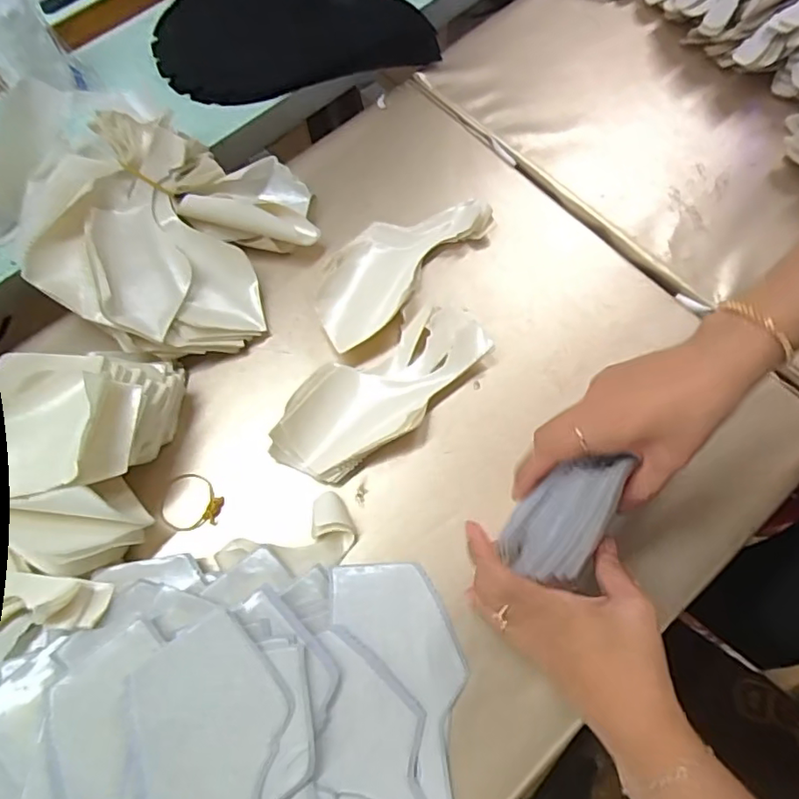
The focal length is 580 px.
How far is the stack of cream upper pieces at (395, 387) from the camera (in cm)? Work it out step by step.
Edges: (277, 462), (475, 320)
Physical span ≈ 20.0 cm
Apparent span = √((475 − 277)² + (462 − 320)²) = 244 px
Depth = focal length × physical span ÷ apparent span = 580 × 20.0 ÷ 244 = 47.5 cm
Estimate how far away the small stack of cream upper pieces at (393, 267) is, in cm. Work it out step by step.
Edges: (330, 344), (486, 202)
Physical span ≈ 18.7 cm
Apparent span = √((486 − 330)² + (344 − 202)²) = 211 px
Depth = focal length × physical span ÷ apparent span = 580 × 18.7 ÷ 211 = 51.4 cm
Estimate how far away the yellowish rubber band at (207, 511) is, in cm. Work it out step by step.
Edges: (162, 503), (224, 502)
Physical span ≈ 4.9 cm
Apparent span = √((224 − 162)² + (503 − 502)²) = 62 px
Depth = focal length × physical span ÷ apparent span = 580 × 4.9 ÷ 62 = 45.8 cm
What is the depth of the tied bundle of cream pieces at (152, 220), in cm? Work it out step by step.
Edges: (25, 194), (267, 329)
Physical span ≈ 23.7 cm
Apparent span = √((267 − 25)² + (329 − 194)²) = 277 px
Depth = focal length × physical span ÷ apparent span = 580 × 23.7 ÷ 277 = 49.6 cm
